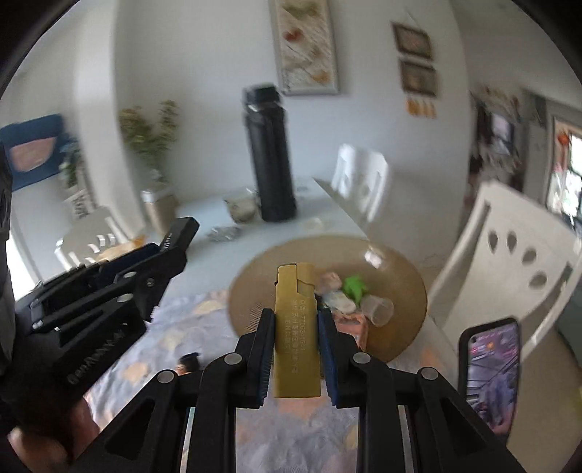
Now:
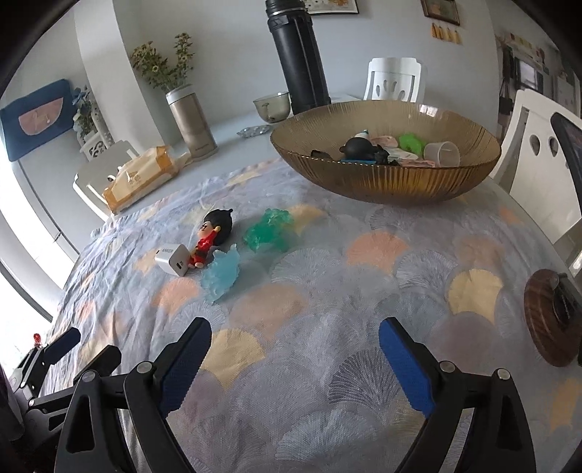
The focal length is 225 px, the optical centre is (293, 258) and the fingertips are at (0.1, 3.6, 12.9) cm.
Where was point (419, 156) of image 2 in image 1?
[357, 306]
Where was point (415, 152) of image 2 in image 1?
[355, 299]
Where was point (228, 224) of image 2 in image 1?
[197, 367]
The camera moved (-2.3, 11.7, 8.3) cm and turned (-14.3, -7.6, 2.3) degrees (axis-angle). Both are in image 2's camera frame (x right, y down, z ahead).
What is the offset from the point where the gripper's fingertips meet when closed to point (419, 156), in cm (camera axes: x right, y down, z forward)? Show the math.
In image 1: (357, 306)
Lens distortion: too large to triangulate
Depth ≈ 23.7 cm
Right of the camera ≈ 16.5 cm
Down from the camera ≈ -13.3 cm
From the fingertips = (right, down, depth) - fingertips = (16.5, -13.3, 23.7) - (0.1, 3.6, 12.9) = (16.4, -16.9, 10.8) cm
If I closed now, would that point be between the fingertips? no
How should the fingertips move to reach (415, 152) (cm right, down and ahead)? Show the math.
In image 1: (355, 299)
Lens distortion: too large to triangulate
Depth ≈ 24.4 cm
Right of the camera ≈ 16.4 cm
Down from the camera ≈ -14.2 cm
From the fingertips = (right, down, depth) - fingertips = (16.4, -14.2, 24.4) - (0.1, 3.6, 12.9) = (16.3, -17.8, 11.5) cm
If I closed now, would that point be between the fingertips? no
